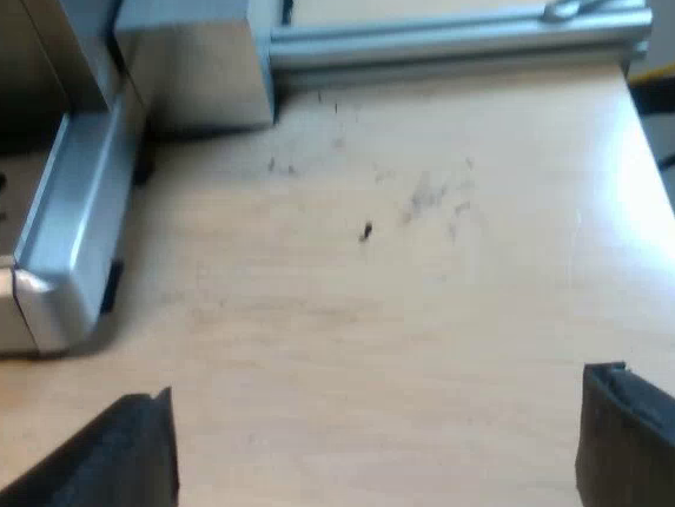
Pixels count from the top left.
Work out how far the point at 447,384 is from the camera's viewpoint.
33.2 centimetres
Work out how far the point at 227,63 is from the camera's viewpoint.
43.1 centimetres
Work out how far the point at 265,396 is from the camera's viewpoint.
34.1 centimetres
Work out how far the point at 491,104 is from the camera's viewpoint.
46.1 centimetres
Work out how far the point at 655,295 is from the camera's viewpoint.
35.1 centimetres
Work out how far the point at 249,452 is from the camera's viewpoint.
32.3 centimetres
